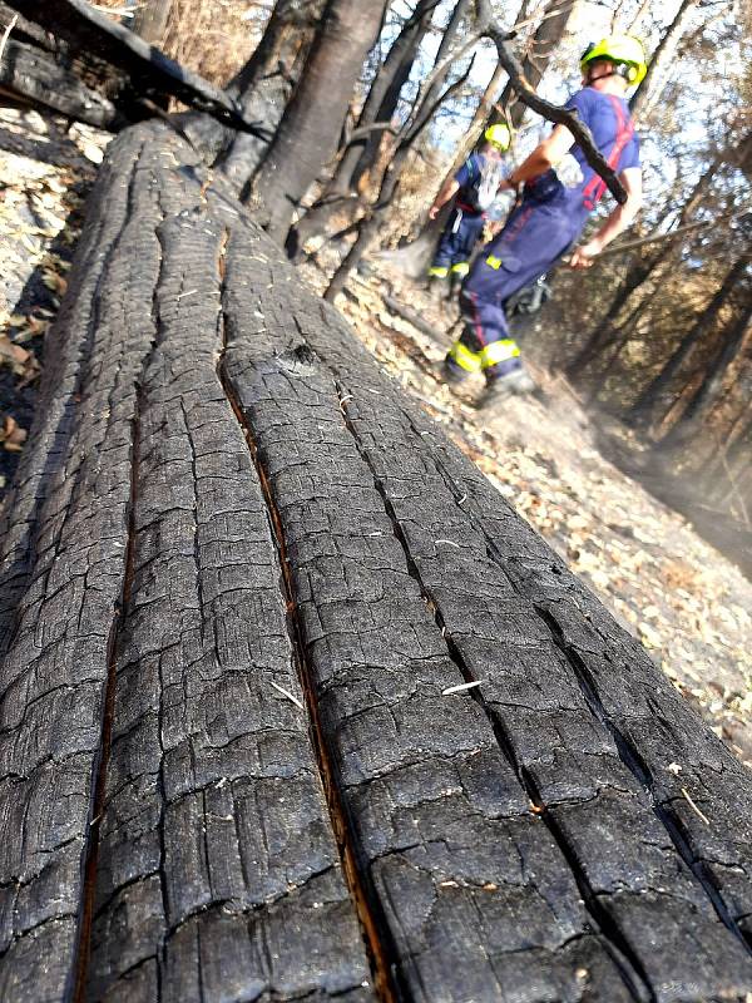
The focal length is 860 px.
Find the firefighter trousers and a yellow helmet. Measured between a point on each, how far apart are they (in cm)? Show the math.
Firefighter trousers: at (505, 280), depth ≈ 395.7 cm
Yellow helmet: at (618, 55), depth ≈ 350.6 cm
Offset in the image plane ≈ 89.0 cm
Depth offset = 395.7 − 350.6 = 45.1 cm
Total distance = √(offset in the image plane² + depth offset²) = √(89.0² + 45.1²) = 99.8 cm
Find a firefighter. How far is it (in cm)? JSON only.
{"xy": [552, 216], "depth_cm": 375.9}
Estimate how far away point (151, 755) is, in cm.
136.4
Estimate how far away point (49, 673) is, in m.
1.46
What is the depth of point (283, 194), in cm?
355.1
